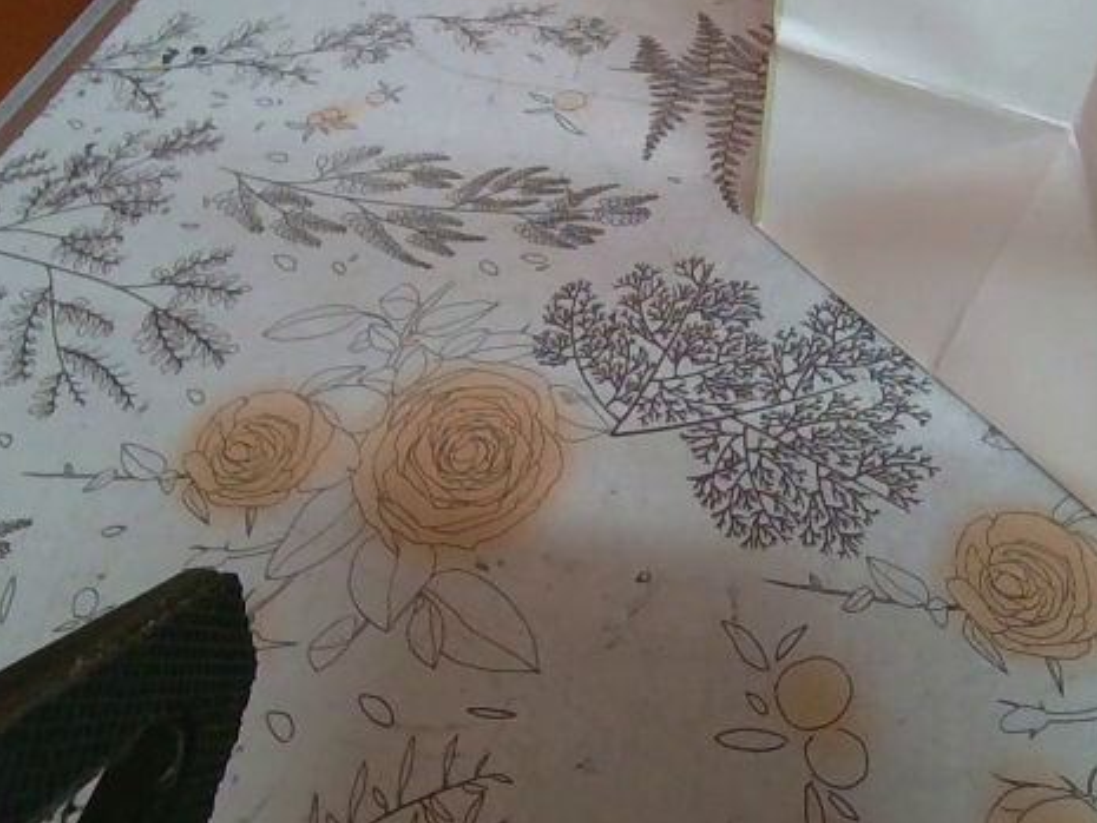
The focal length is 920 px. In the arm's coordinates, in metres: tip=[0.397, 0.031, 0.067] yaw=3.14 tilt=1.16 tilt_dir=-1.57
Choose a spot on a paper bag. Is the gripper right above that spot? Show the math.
Paper bag: at (1095, 140)
Going straight down, the gripper lands at: (692, 762)
Error right in the image ≈ 0.066 m
Error up in the image ≈ 0.075 m
Image right, in the arm's axes = (cos(yaw), sin(yaw)) = (cos(3.14), sin(3.14)) = (-1.000, 0.002)
Image up, in the arm's axes = (-sin(yaw), cos(yaw)) = (-0.002, -1.000)
Move = error right * image right + error up * image up = 0.066 * (-1.000, 0.002) + 0.075 * (-0.002, -1.000) = (-0.066, -0.075) m
New position = tip + move = (0.397, 0.031) + (-0.066, -0.075) = (0.331, -0.044) m
Distance to move = sqrt((-0.066)^2 + (-0.075)^2) = 0.100 m
Lined up (within 0.02 m)? 0.100 >= 0.02, so no
